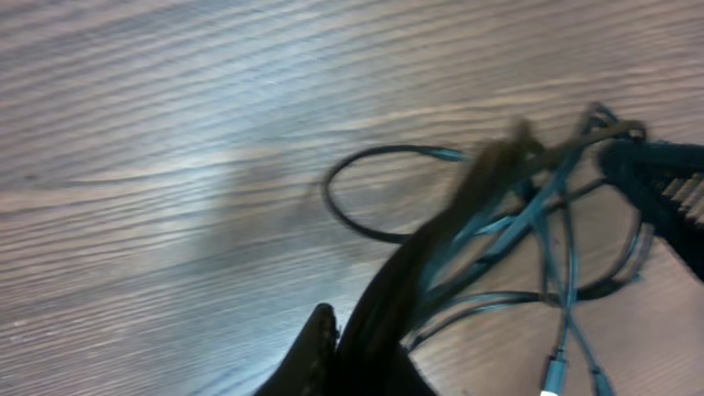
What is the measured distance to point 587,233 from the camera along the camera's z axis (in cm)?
34.2

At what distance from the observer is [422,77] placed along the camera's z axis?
27.9 centimetres

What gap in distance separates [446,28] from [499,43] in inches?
1.97

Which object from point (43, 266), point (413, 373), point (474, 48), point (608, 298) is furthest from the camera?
point (608, 298)

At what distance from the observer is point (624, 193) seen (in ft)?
0.649

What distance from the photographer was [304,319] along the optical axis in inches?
11.11

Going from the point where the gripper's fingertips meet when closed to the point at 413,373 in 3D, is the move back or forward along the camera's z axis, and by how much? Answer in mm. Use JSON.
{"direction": "back", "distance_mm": 34}

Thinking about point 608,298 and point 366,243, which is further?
point 608,298

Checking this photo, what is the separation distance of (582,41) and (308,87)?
24.6 centimetres

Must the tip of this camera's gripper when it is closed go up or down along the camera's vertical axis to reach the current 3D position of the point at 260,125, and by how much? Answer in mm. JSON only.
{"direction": "up", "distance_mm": 85}

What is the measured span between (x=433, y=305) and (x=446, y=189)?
0.330 feet

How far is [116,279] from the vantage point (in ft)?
0.801

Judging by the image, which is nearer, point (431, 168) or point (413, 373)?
point (413, 373)

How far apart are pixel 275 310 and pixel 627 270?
0.351 metres

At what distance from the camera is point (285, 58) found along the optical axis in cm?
25.2

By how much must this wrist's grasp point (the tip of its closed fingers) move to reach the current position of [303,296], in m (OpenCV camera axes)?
(-0.038, 0.043, 0.184)

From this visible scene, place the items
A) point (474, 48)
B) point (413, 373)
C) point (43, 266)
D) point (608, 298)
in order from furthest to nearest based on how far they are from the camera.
point (608, 298) > point (474, 48) > point (43, 266) > point (413, 373)

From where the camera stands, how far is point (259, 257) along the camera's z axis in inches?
10.50

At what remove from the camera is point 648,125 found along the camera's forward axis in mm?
343

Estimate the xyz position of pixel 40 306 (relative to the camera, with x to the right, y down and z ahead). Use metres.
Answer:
(-0.208, 0.072, 0.235)

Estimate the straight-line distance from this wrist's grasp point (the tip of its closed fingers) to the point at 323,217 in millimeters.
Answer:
182

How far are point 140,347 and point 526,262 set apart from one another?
0.325 meters

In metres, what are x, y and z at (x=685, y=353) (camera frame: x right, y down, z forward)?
(0.375, 0.175, 0.400)

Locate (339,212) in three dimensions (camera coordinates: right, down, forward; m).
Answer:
(-0.011, 0.011, 0.277)

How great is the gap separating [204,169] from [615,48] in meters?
0.368

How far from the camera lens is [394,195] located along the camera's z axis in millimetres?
287

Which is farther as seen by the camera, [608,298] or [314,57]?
[608,298]
